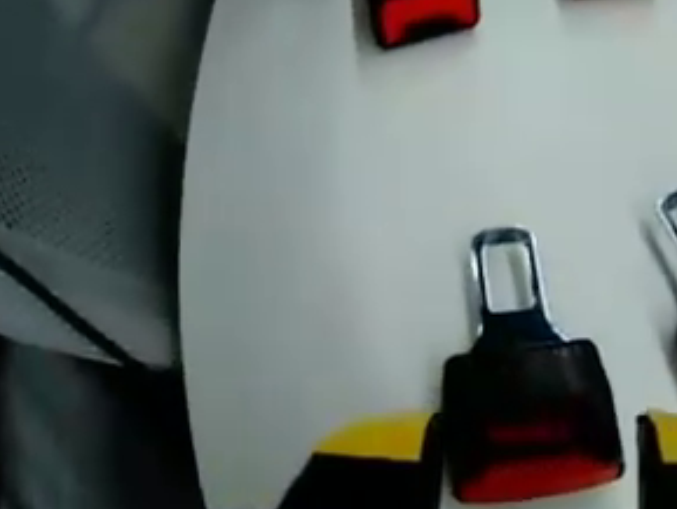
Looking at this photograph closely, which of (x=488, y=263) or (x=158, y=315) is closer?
(x=488, y=263)

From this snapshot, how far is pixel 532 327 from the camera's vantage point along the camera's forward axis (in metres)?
0.15

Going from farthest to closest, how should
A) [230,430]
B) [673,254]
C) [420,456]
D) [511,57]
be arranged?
1. [511,57]
2. [230,430]
3. [673,254]
4. [420,456]

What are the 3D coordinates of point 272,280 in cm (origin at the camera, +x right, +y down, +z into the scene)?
(-2.6, 1.0, 19.0)

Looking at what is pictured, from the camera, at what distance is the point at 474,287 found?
0.17 m

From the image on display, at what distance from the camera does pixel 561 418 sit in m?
0.12

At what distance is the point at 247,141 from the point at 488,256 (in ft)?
0.39

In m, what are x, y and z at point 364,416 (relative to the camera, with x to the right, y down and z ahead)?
(0.006, 0.054, 0.162)

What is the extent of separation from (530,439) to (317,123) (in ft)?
0.50

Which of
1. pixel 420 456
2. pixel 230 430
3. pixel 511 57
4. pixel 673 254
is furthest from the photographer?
pixel 511 57

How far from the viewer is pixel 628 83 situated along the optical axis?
0.18 m

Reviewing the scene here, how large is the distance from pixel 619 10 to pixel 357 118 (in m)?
0.14

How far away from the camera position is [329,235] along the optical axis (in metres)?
0.19

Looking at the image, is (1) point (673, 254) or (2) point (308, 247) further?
(2) point (308, 247)

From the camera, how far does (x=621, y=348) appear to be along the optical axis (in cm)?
14.3

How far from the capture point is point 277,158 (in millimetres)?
210

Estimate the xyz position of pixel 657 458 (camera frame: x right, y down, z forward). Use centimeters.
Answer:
(5.6, 4.1, 7.4)

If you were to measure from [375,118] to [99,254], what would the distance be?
0.443 feet

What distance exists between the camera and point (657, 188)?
0.16 metres

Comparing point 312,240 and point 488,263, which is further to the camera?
point 312,240

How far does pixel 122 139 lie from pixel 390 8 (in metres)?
0.15

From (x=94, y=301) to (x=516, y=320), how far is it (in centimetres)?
15.9

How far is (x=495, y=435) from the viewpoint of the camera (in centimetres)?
12.5
